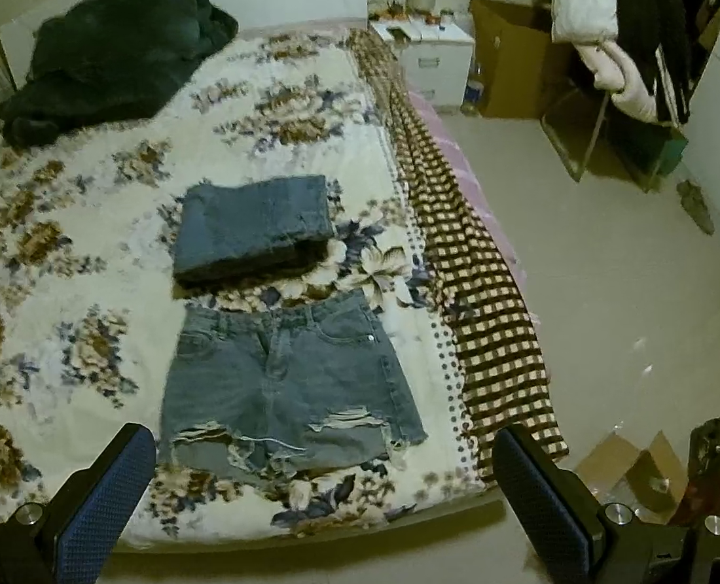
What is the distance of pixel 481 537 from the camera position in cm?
90.0

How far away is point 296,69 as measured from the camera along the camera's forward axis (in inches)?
47.44

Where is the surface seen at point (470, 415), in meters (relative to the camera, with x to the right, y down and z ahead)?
(0.192, 0.209, 0.650)

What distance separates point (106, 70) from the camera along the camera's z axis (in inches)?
39.23

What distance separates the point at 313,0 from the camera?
4.678 ft

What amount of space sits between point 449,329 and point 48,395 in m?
0.782

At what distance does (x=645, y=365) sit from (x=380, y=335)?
3.733 ft

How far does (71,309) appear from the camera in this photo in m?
0.692

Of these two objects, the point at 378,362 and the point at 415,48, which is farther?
the point at 415,48

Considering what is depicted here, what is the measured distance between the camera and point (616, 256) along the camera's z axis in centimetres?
145.1

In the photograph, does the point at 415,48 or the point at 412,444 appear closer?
the point at 412,444

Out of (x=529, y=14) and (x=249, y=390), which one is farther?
(x=529, y=14)

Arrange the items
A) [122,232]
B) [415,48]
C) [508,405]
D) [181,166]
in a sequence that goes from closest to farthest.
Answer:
[508,405], [122,232], [181,166], [415,48]

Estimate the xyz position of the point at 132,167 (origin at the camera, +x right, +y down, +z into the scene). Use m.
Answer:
(-0.608, -0.349, 0.928)

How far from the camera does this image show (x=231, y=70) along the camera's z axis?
121.3 cm

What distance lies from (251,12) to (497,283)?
154.1cm

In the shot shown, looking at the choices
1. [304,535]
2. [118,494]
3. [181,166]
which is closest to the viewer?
[118,494]

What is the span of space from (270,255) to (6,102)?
1.272 meters

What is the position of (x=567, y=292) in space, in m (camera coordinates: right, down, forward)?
(0.765, -0.005, 1.341)

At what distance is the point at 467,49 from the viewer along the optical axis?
61.09 inches

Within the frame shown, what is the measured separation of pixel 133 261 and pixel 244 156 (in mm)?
384

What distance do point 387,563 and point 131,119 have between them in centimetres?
151.3

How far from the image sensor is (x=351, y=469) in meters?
0.598
